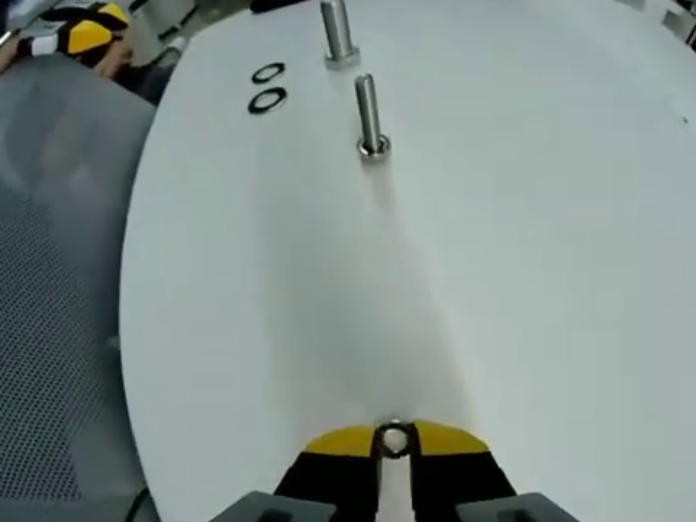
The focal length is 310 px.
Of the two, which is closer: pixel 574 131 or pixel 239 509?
pixel 239 509

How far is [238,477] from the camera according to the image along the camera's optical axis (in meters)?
0.127

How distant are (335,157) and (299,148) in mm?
29

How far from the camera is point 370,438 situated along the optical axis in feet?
0.283

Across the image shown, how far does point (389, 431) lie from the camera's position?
119 mm

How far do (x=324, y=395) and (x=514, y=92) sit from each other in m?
0.253

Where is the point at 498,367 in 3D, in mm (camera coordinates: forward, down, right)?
(126, 50, 70)

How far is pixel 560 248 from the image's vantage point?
14.1 cm

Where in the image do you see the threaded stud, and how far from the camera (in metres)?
[367, 115], 0.150 metres

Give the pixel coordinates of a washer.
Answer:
[396, 441]

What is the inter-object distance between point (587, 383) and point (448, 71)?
247mm

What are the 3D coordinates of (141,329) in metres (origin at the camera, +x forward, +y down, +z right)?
(0.174, 0.043, -0.145)

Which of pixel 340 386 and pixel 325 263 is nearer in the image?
pixel 340 386

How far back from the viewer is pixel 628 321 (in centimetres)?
11.6

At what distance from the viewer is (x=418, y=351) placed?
137 mm

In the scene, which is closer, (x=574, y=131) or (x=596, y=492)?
(x=596, y=492)

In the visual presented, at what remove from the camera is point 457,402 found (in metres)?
0.124

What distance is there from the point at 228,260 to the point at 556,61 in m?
0.344

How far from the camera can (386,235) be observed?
0.163 meters
